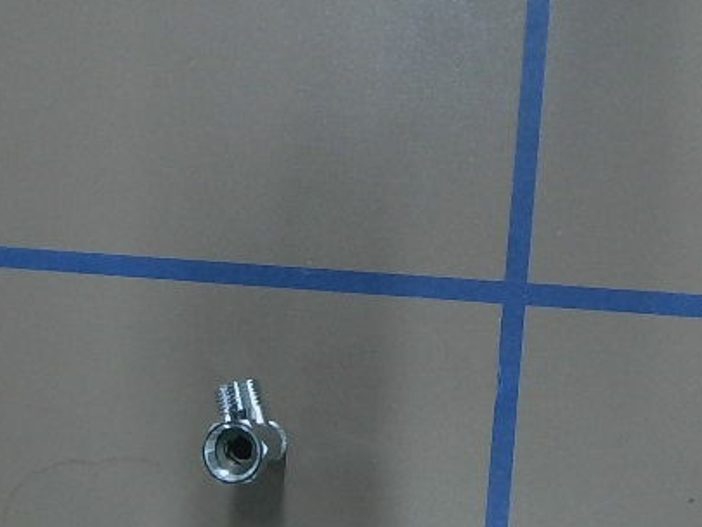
Q1. The surface at (458, 293) is how far from the surface at (139, 70)?
A1. 7.2 inches

Q2. Compute the depth of the surface at (408, 262) in camera coordinates.
A2. 14.2 inches

Q3. Tell me the distance from the viewpoint to the surface at (448, 481).
A3. 13.7 inches

Q4. Can you measure the surface at (482, 496) to the surface at (444, 262)?
A4. 4.1 inches

Q5. How far is the surface at (643, 59) away from the surface at (408, 262)?
A5. 5.3 inches

Q6. How far does the camera sit from the surface at (458, 293)?
A6. 14.0 inches

